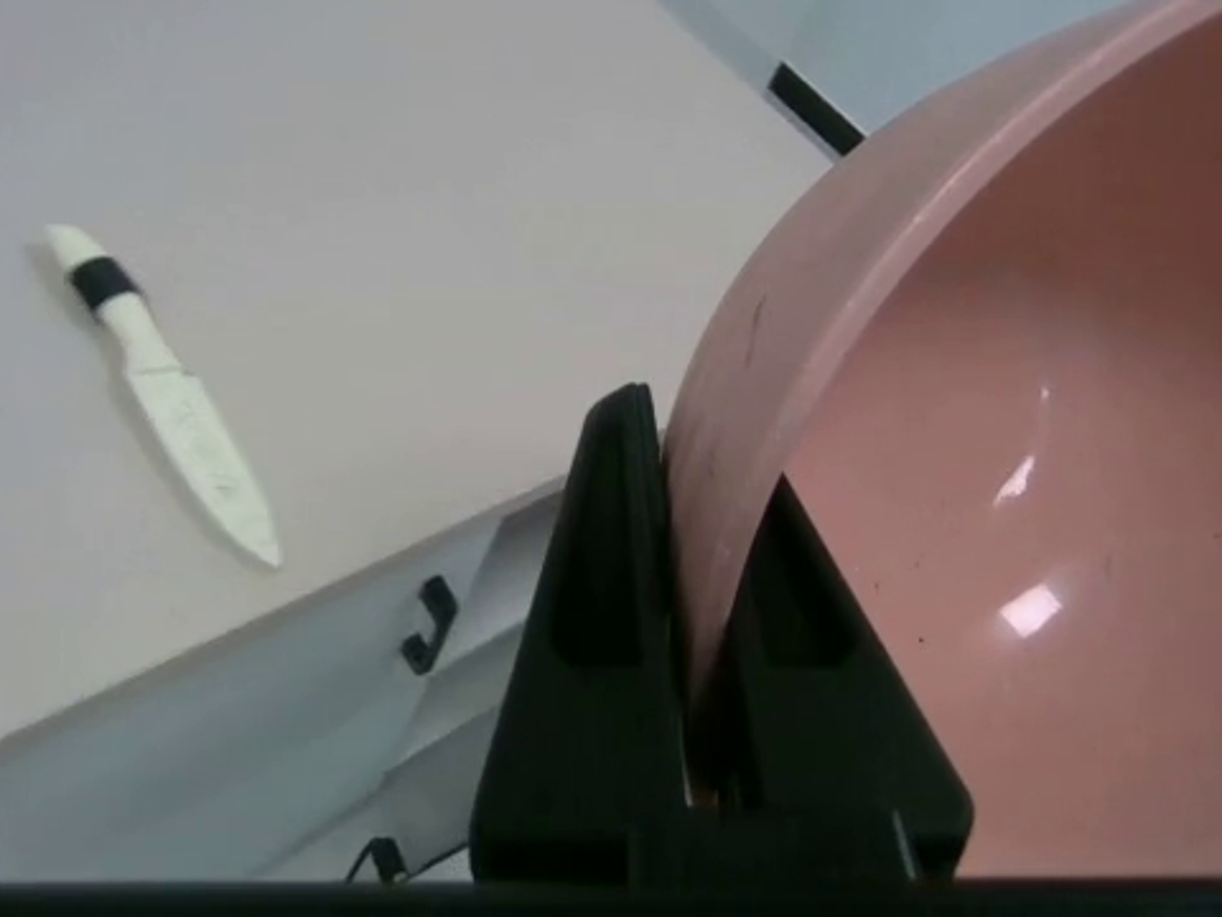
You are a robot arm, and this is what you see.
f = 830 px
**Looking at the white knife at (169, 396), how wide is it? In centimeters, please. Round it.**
That'd be about 3 cm.

